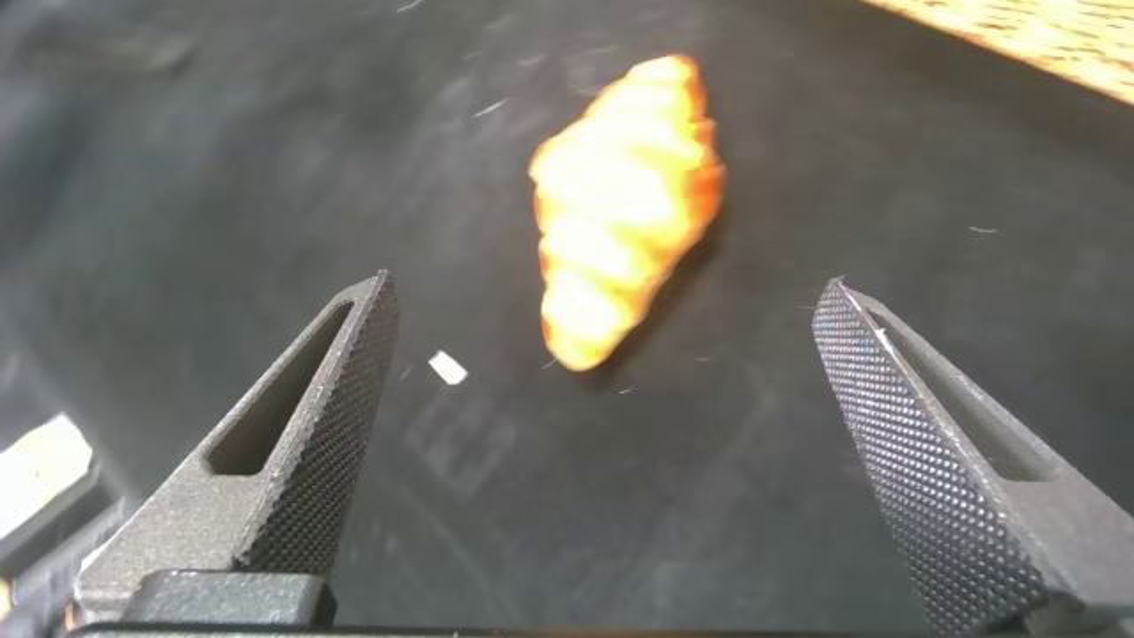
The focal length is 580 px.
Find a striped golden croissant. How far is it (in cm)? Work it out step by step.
Position in the image: (628, 171)
Edges: (538, 220), (718, 205)
Size in pixels = √((718 − 538)² + (220 − 205)²) = 181 px
Real size ≈ 8.4 cm
Distance = focal length × real size ÷ size in pixels = 580 × 8.4 ÷ 181 = 26.9 cm
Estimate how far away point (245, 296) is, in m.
0.36
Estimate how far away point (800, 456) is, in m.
0.25
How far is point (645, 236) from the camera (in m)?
0.25
